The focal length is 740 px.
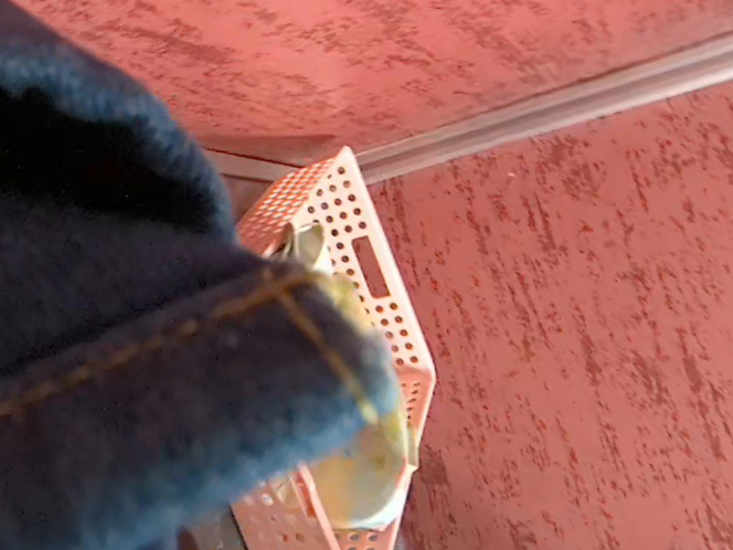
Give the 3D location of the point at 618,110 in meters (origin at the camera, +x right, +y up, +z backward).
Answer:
(0.248, 0.170, -0.916)

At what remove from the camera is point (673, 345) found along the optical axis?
91.5 cm

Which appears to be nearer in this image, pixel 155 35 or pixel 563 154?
pixel 155 35

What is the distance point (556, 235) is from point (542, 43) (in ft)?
1.00

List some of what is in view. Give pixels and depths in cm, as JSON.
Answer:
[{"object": "floral skirt", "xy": [360, 468], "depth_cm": 69.0}]

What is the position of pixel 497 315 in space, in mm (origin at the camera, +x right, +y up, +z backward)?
(130, -36, -964)

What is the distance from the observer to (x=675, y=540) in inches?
36.51

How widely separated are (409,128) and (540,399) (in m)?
0.31

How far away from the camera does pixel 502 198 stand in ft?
3.14

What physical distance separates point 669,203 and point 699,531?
29.7 centimetres

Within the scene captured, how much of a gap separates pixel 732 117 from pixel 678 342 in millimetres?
215

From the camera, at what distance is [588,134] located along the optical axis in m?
0.93

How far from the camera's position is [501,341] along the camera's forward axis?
96.6 cm

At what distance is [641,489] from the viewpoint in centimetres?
93.2

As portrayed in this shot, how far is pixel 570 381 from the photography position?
94.6 cm

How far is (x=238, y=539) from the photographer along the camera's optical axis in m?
0.62
